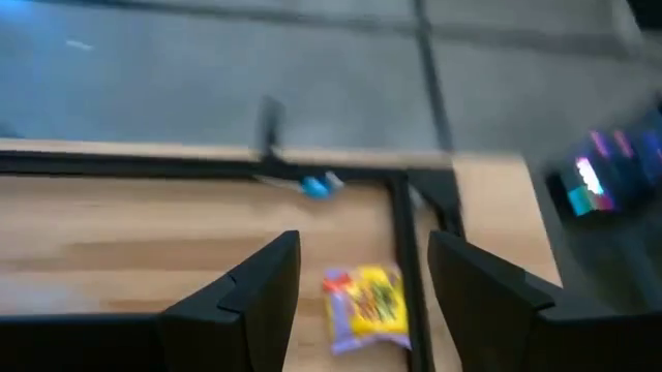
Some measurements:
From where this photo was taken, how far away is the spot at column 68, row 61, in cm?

140.3cm or so.

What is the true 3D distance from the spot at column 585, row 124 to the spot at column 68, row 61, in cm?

Roughly 244.3cm in a straight line.

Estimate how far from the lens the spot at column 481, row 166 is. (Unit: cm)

Close to 41.3cm.

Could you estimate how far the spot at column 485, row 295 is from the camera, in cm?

Roughly 7.3cm from the viewpoint.

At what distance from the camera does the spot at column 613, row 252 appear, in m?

It's roughly 1.395m from the lens.

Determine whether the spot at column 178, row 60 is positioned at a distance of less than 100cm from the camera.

No.

